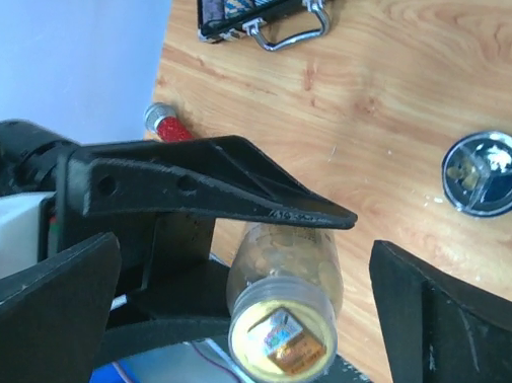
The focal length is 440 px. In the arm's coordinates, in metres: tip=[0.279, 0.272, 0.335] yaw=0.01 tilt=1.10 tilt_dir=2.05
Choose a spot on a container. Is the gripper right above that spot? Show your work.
Container: at (284, 288)
Going straight down, the gripper lands at: (495, 221)
Gap right in the image ~ 0.004 m
Gap up in the image ~ -0.016 m
Image right, in the arm's axes = (cos(yaw), sin(yaw)) = (cos(0.01), sin(0.01)) = (1.000, 0.010)
Image up, in the arm's axes = (-sin(yaw), cos(yaw)) = (-0.010, 1.000)
Move = gap right * image right + gap up * image up = 0.004 * (1.000, 0.010) + (-0.016) * (-0.010, 1.000) = (0.004, -0.016) m
Goal = tip + move = (0.279, 0.272) + (0.004, -0.016) = (0.283, 0.256) m
Length of the move = sqrt(0.004**2 + (-0.016)**2) = 0.016 m
Lined up (within 0.02 m)? 0.016 < 0.02, so yes
